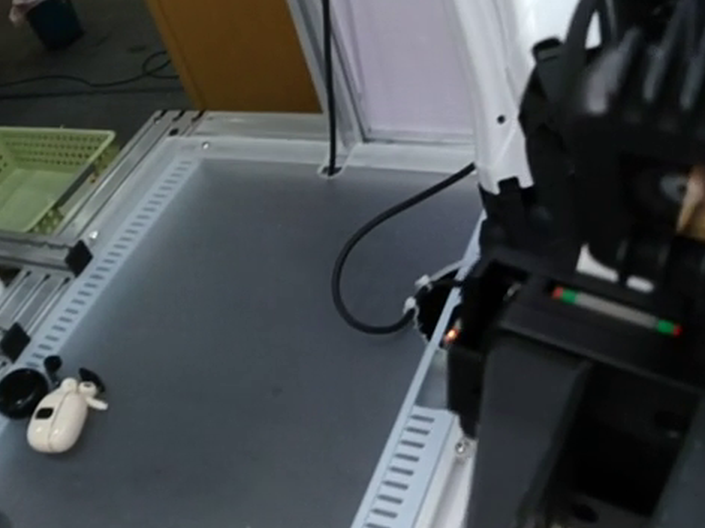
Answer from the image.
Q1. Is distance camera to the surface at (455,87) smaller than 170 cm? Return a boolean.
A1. True

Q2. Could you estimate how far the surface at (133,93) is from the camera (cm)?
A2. About 272.0 cm.

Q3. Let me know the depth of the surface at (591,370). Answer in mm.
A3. About 153 mm.

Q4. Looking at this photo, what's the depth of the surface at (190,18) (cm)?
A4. About 154.9 cm.

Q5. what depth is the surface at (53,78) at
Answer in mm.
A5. About 3014 mm.

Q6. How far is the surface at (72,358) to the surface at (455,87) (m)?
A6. About 0.437 m.

